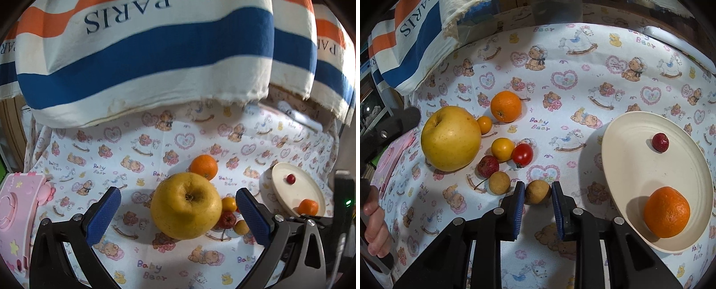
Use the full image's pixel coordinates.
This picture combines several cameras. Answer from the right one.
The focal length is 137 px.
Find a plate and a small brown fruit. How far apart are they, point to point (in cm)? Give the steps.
Plate: at (622, 178), depth ≈ 12.0 cm
Small brown fruit: at (537, 191), depth ≈ 11.2 cm
Gap in the image plane ≈ 8.9 cm
Depth gap = 12.0 - 11.2 = 0.8 cm
Distance = √(gap in the image plane² + depth gap²) = √(8.9² + 0.8²) = 8.9 cm
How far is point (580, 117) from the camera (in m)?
0.200
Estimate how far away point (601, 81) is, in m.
0.153
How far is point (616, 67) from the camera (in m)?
0.129
